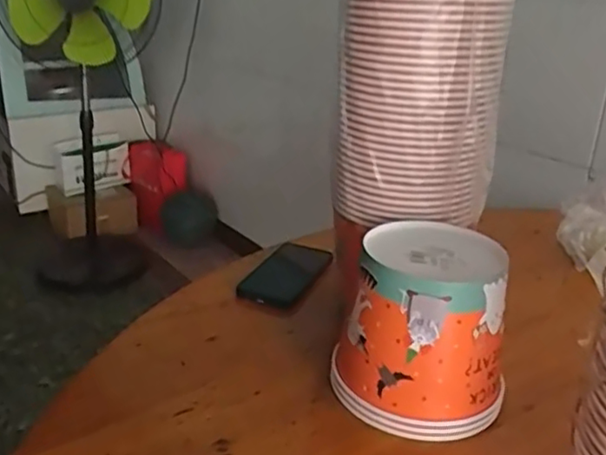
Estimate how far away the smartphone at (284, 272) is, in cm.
84.7
